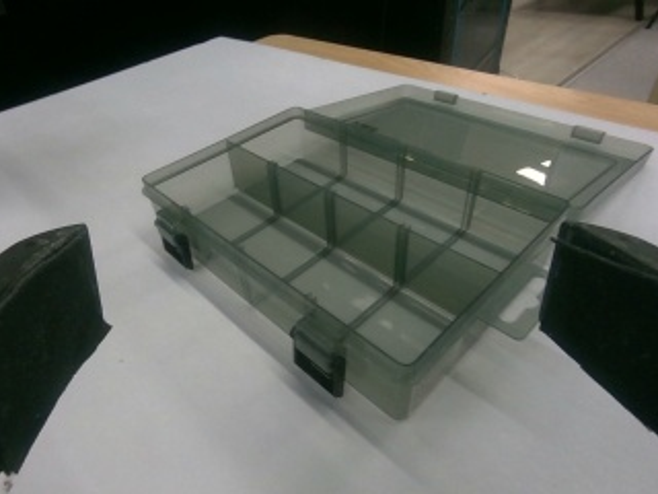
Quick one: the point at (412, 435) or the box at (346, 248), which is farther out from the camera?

box at (346, 248)

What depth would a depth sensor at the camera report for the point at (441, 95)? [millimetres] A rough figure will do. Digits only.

403

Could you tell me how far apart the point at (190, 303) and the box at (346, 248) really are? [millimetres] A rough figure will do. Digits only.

92

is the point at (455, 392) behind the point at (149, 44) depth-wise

no

